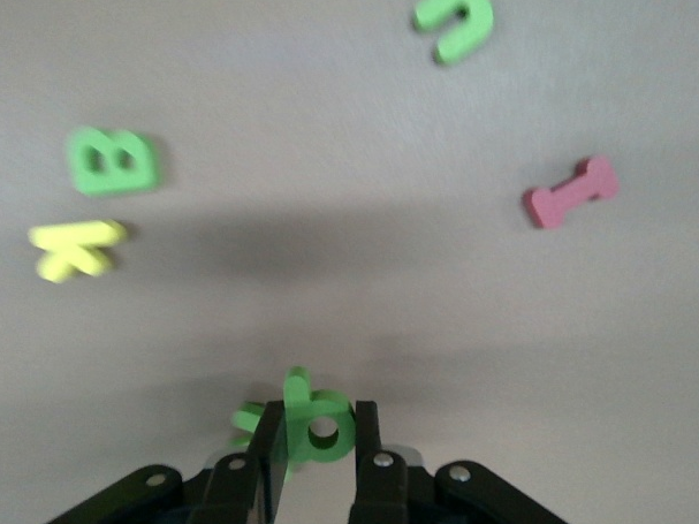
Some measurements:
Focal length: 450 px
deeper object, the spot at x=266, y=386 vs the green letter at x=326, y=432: The spot at x=266, y=386
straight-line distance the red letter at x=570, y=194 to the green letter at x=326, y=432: 13cm
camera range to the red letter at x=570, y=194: 17cm
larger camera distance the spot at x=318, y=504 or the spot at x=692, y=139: The spot at x=318, y=504
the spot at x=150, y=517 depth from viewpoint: 10cm
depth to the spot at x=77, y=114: 18cm
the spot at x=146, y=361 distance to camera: 20cm
